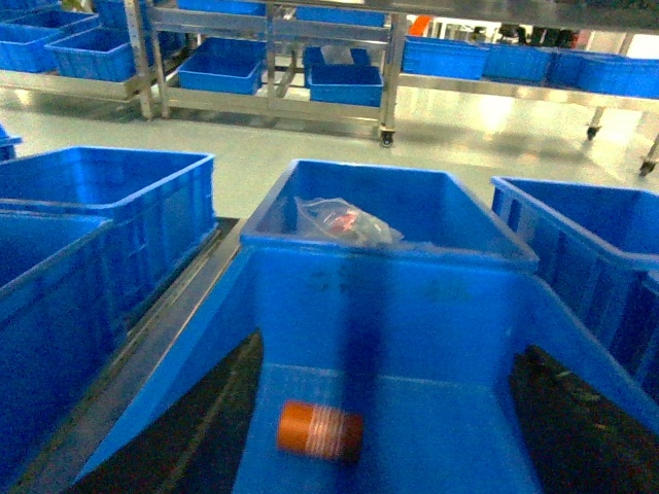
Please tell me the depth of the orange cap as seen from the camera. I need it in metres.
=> 0.394 metres.
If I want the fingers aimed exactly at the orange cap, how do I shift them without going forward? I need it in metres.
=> 0.027 metres to the left, 0.272 metres down.
